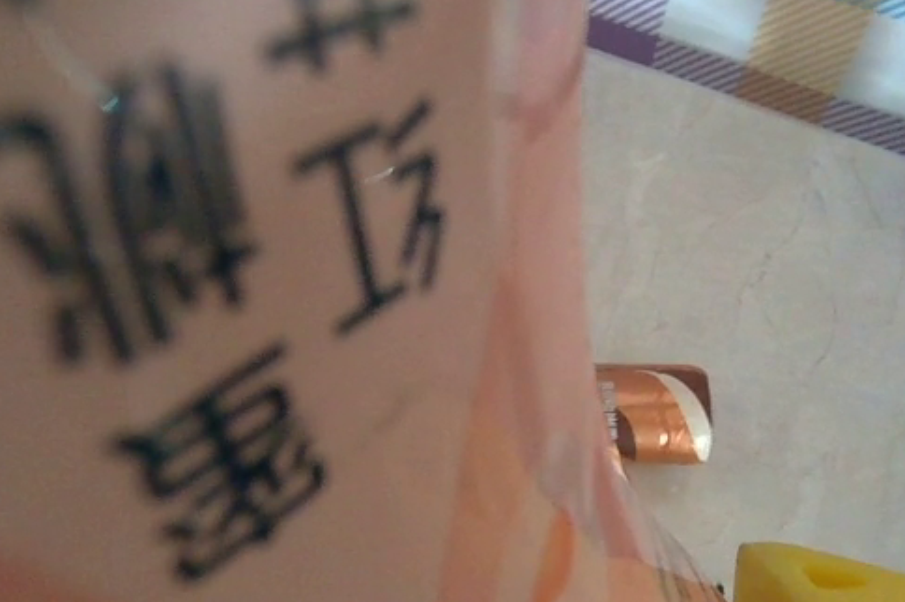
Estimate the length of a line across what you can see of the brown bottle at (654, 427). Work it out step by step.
True span ≈ 5.5 cm
Edges: (654, 365), (654, 462)
Span in the image = 462 − 365 = 97 px
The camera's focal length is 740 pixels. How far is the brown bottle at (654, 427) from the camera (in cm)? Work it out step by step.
Distance = focal length × true span ÷ span in the image = 740 × 5.5 ÷ 97 = 42.0 cm
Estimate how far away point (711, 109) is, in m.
0.65
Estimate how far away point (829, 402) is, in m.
0.48
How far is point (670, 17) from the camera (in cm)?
70.5
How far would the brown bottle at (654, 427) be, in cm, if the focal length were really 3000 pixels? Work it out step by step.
Distance = focal length × true span ÷ span in the image = 3000 × 5.5 ÷ 97 = 170.1 cm
